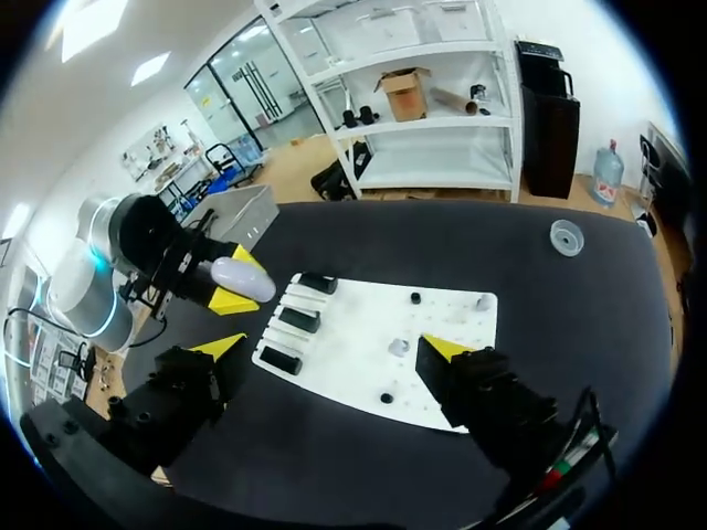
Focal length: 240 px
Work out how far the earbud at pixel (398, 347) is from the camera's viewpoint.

0.213 m

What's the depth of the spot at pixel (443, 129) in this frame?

1.487 m

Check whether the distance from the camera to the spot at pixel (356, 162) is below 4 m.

yes

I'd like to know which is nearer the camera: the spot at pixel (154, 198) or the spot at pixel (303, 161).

the spot at pixel (154, 198)

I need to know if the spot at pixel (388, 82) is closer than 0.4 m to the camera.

no

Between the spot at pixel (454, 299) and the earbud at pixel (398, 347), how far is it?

0.094 m

